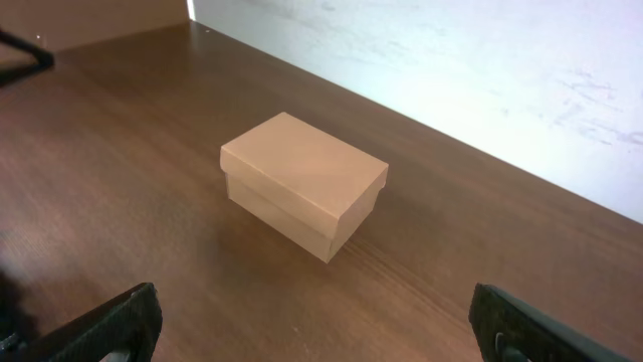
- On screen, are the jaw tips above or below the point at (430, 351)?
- above
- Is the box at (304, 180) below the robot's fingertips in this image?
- no
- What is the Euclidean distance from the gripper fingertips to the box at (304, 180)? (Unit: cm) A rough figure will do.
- about 33 centimetres
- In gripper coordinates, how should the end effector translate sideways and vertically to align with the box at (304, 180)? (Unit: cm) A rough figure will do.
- 2 centimetres to the left; 10 centimetres down
